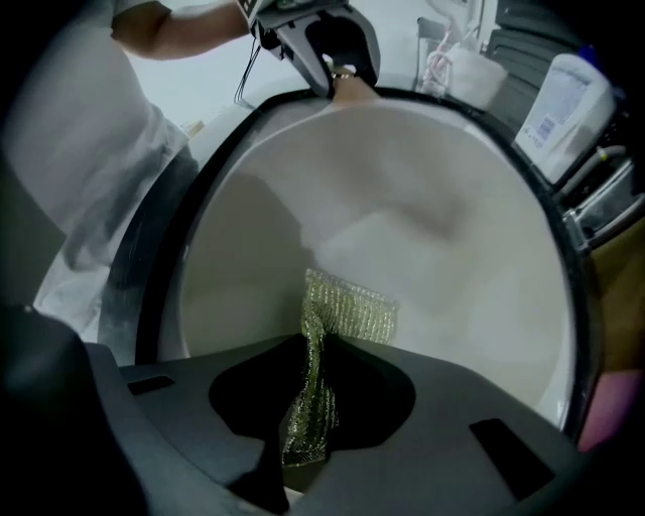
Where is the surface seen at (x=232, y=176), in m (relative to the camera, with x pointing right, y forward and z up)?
(-0.066, 0.098, 0.061)

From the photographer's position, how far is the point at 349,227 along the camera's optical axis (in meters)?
0.166

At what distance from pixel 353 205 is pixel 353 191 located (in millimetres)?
14

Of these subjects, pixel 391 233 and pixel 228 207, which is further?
pixel 391 233

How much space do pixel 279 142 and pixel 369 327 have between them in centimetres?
17.5

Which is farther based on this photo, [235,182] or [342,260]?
[342,260]

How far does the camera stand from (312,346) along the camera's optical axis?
0.100 meters

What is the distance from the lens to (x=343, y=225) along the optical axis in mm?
164

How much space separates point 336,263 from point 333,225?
4.1cm

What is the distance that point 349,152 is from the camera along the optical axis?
0.136 m

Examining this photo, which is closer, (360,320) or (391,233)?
(360,320)

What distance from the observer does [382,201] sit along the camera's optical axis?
0.544ft

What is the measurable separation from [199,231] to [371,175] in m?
0.169

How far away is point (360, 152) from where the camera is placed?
0.137 m

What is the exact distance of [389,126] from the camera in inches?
4.72

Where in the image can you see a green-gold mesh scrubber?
(343,315)

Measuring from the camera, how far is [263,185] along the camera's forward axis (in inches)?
4.54

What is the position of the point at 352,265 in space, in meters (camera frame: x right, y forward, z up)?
(0.033, 0.155, -0.008)
